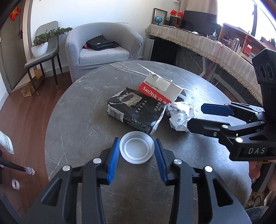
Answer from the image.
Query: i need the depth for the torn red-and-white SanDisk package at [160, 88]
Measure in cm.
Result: about 18.8 centimetres
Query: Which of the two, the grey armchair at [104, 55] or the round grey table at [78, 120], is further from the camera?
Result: the grey armchair
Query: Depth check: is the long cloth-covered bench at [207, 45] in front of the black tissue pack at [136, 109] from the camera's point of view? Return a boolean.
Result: false
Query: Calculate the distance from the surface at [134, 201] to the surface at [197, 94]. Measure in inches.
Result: about 10.3 inches
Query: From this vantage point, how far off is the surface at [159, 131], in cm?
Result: about 15.1 centimetres
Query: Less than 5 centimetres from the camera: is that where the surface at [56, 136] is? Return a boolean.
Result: false
